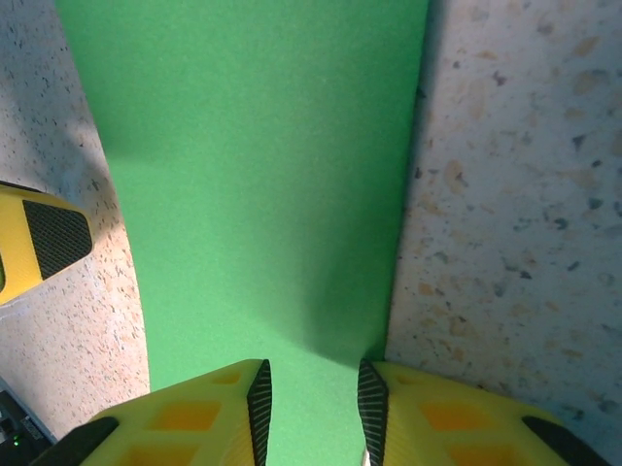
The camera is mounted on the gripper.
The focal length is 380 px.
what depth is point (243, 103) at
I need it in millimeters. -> 87 mm.
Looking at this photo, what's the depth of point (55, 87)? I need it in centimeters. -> 15 cm.
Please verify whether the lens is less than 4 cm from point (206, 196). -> No.
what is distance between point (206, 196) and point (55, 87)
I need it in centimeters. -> 9 cm.
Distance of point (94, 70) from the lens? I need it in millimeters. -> 125 mm.
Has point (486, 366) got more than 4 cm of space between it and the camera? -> Yes.
